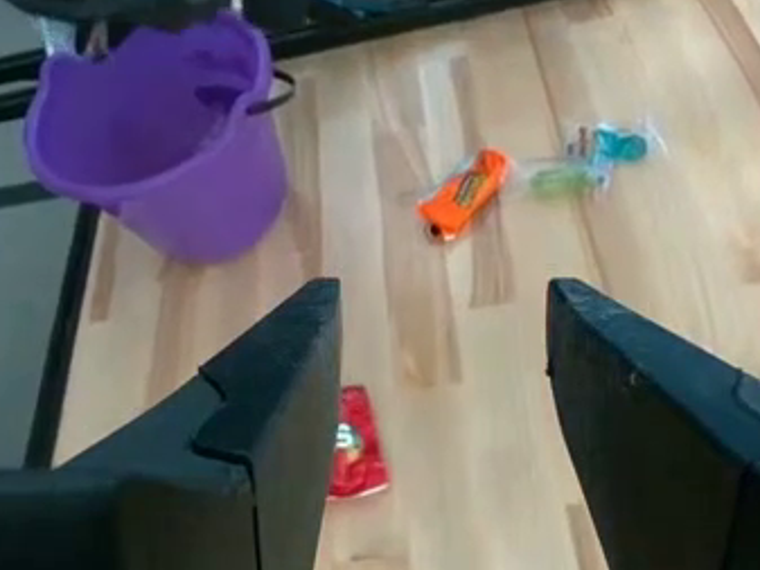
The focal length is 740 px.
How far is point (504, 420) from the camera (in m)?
0.432
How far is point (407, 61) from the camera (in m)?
0.629
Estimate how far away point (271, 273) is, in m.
0.528
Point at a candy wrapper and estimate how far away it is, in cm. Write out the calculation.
Location: (359, 469)
Edge pixels: (359, 386), (359, 496)
Apparent size = 496 - 386 = 110 px
Physical size ≈ 6.7 cm
Depth = focal length · physical size / apparent size = 740 · 6.7 / 110 = 45.1 cm
